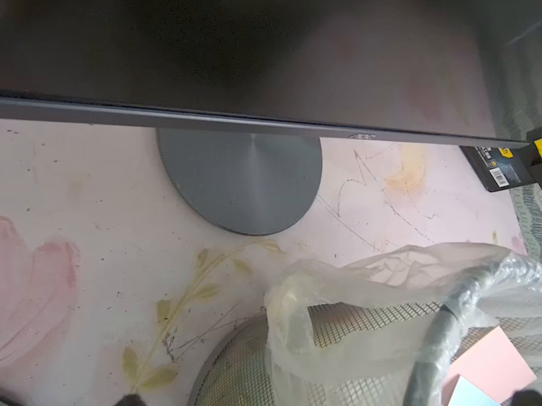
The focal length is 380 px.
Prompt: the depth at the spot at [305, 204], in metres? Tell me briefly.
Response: Close to 0.448 meters.

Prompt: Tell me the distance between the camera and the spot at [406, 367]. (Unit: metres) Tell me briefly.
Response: Somewhere near 0.147 meters.

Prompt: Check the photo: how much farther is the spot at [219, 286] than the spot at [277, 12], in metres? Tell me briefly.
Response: Close to 0.255 meters.

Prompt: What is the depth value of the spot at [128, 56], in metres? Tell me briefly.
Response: 0.147 meters from the camera.

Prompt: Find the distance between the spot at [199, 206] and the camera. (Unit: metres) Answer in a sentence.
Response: I'd estimate 0.385 meters.

